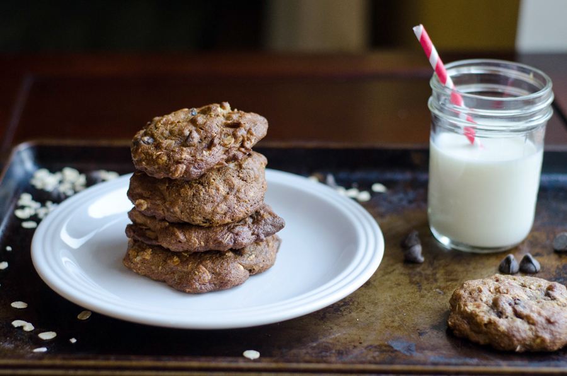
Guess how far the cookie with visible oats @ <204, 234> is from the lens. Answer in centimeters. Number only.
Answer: 41.3
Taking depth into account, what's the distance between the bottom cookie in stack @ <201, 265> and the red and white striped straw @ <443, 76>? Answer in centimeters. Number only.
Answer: 16.9
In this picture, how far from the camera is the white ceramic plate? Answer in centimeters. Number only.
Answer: 41.4
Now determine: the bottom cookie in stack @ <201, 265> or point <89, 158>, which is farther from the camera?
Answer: point <89, 158>
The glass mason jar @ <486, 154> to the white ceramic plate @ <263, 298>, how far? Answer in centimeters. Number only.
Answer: 14.9
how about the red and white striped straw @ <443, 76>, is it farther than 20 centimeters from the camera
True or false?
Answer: True
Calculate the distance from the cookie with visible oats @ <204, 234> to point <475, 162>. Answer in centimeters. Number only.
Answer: 15.5
